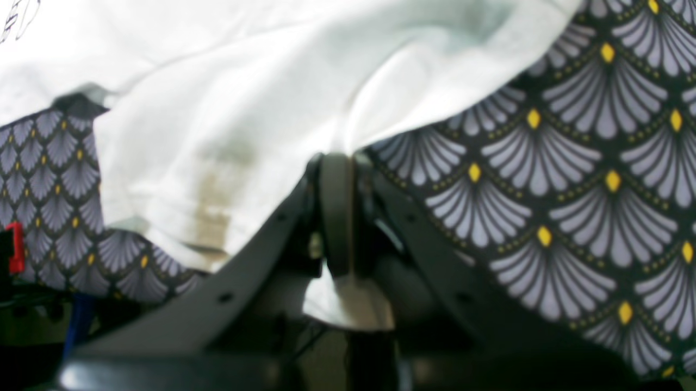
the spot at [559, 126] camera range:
4.1 in.
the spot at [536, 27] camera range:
4.2 in.
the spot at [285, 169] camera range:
5.0 in.
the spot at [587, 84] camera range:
4.1 in.
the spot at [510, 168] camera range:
4.3 in.
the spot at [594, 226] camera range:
3.9 in.
